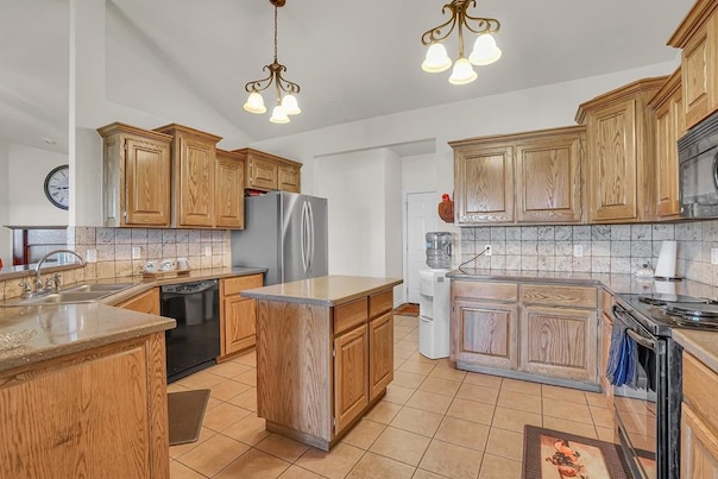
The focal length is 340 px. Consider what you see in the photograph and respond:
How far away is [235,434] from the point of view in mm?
2096

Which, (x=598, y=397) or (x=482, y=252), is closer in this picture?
(x=598, y=397)

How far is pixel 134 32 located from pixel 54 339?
11.0 ft

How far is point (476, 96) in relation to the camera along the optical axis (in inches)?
142

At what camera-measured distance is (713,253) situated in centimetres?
220

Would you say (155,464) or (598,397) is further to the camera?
(598,397)

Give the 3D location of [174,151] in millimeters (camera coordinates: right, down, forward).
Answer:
(-1722, -820, 3108)

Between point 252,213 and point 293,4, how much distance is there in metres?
2.10

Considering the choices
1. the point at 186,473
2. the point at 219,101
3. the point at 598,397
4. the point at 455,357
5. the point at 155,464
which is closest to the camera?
the point at 155,464

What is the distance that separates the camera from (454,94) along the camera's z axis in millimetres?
3633

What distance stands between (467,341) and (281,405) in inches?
68.8

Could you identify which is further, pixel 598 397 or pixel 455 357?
pixel 455 357

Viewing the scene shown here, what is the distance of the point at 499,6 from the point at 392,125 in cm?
171

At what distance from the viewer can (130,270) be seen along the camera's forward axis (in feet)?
10.2

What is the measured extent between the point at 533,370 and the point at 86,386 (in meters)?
2.93

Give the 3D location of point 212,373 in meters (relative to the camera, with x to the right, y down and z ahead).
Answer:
(-1.32, 1.20, 3.01)

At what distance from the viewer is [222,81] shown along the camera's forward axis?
3819 mm

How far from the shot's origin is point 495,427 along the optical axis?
7.10 ft

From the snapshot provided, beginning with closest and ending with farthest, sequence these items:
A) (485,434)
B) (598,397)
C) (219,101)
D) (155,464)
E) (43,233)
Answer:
(155,464)
(485,434)
(598,397)
(219,101)
(43,233)

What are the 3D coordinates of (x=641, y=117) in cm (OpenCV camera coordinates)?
(206, -90, 249)

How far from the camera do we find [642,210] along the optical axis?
2504mm

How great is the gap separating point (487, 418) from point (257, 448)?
4.86 feet

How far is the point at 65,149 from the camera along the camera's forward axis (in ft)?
18.1
